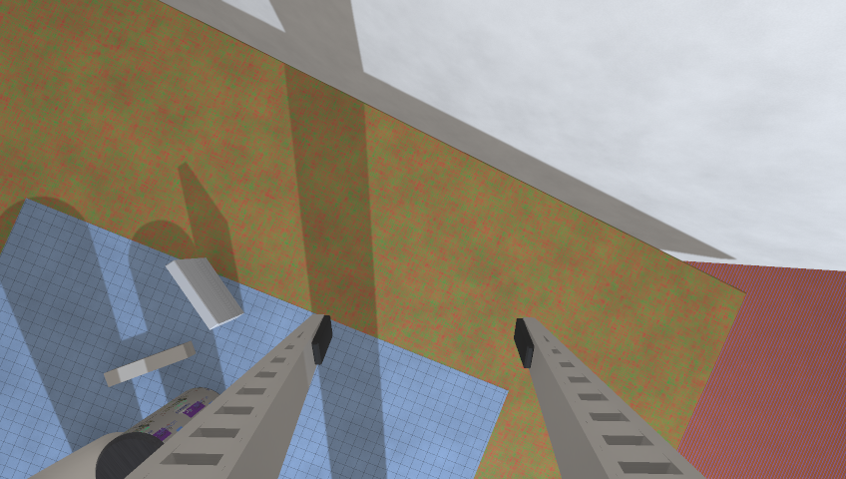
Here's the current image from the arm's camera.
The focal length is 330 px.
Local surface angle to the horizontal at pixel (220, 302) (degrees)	90
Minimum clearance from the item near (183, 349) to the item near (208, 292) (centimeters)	6.4
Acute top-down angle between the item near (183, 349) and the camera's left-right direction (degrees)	20
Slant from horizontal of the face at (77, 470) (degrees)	87
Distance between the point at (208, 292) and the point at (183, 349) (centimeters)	9.1
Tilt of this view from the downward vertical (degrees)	3
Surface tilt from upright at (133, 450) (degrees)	90
